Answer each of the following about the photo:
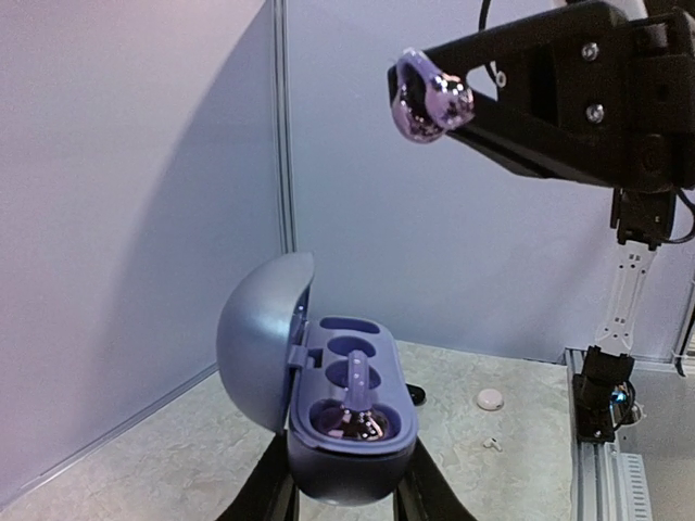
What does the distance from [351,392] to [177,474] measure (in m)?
0.549

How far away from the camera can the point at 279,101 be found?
2.949 ft

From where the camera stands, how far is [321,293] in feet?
3.338

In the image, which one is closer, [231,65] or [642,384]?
[642,384]

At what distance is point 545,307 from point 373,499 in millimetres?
811

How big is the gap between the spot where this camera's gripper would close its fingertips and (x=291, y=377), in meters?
0.029

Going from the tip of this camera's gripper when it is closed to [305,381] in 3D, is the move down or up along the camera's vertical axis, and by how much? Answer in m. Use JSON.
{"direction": "up", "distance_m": 0.025}

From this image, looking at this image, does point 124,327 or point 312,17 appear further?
point 312,17

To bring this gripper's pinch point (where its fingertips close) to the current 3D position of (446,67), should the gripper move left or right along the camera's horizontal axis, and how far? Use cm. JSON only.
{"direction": "right", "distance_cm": 2.8}

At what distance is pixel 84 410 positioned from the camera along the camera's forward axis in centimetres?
49.4

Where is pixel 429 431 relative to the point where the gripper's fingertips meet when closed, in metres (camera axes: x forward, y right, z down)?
(0.458, 0.140, 0.237)

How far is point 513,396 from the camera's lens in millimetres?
609

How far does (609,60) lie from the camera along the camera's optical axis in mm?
87

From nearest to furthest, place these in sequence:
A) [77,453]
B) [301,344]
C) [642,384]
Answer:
[301,344] → [77,453] → [642,384]

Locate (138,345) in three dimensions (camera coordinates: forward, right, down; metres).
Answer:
(0.604, -0.384, 0.169)

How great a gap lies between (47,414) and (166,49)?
68.3 centimetres

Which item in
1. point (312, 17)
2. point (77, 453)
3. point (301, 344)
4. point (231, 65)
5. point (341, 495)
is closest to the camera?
point (341, 495)

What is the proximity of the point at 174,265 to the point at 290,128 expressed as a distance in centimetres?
47.4

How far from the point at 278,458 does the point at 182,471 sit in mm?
530

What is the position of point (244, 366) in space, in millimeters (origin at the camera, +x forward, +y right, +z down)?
(80, -23, 25)

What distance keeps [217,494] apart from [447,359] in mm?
533

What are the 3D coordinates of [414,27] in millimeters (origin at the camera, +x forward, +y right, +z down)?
(709, 157, -508)

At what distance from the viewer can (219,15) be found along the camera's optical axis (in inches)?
26.42

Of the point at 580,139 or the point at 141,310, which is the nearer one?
the point at 580,139

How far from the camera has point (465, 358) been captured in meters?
0.754

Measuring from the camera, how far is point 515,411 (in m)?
0.569

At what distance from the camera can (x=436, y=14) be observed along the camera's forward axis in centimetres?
67.8
